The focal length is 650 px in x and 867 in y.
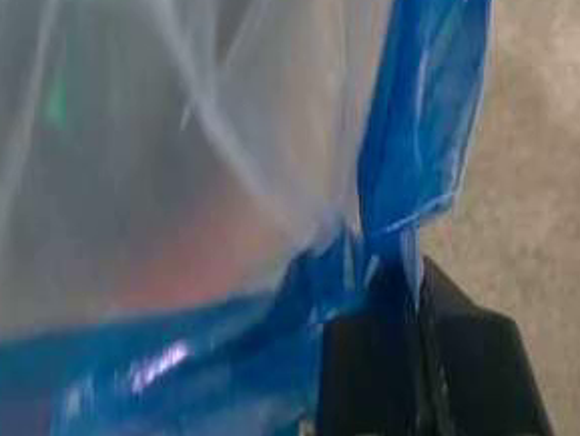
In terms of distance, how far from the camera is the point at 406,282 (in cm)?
12.8

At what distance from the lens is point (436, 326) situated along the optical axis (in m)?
0.12

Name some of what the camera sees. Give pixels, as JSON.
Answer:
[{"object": "bag", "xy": [115, 414]}]

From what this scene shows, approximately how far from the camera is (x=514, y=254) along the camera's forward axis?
0.46 meters

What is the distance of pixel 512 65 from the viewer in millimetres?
539

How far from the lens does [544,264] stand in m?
0.46
